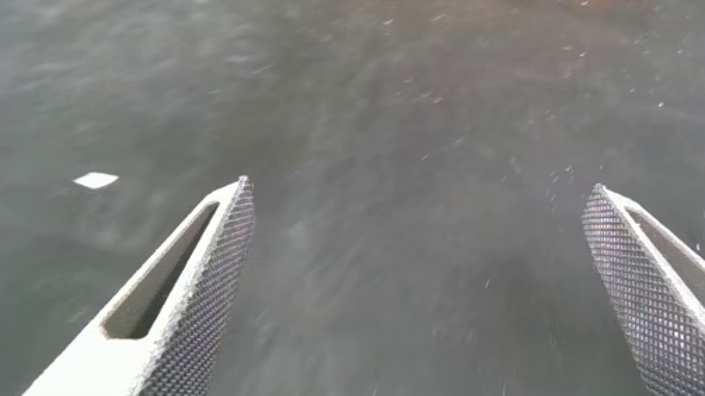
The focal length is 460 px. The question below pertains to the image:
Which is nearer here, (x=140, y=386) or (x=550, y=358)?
(x=140, y=386)

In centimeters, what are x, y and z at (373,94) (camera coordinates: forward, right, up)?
(34.7, 1.7, 7.8)

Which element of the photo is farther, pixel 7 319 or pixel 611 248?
pixel 7 319

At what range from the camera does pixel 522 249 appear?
0.934ft

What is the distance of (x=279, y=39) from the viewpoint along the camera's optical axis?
376 mm

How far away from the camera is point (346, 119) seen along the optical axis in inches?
13.25

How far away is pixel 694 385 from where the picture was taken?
0.257 ft

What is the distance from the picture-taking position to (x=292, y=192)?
0.312 meters

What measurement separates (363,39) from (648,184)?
0.789 feet

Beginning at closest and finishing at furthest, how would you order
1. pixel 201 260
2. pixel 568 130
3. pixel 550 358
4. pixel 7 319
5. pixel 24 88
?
pixel 201 260, pixel 550 358, pixel 7 319, pixel 568 130, pixel 24 88

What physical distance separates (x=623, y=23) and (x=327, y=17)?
0.824 feet

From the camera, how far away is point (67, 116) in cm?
34.8

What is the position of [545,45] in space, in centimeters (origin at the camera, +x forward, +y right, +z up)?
(36.7, 15.9, 12.5)

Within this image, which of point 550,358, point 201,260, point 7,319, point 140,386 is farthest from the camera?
point 7,319

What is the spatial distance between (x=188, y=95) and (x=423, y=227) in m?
0.202

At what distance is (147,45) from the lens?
379mm

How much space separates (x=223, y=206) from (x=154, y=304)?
0.030 meters

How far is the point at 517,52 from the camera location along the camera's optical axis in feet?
1.192

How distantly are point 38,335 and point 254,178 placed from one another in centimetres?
15.8

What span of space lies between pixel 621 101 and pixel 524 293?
18.0cm

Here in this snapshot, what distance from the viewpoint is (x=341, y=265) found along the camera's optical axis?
0.287m

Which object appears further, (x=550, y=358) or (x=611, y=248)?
(x=550, y=358)

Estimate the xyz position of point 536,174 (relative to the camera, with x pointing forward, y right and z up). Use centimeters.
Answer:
(30.9, 12.8, 1.7)
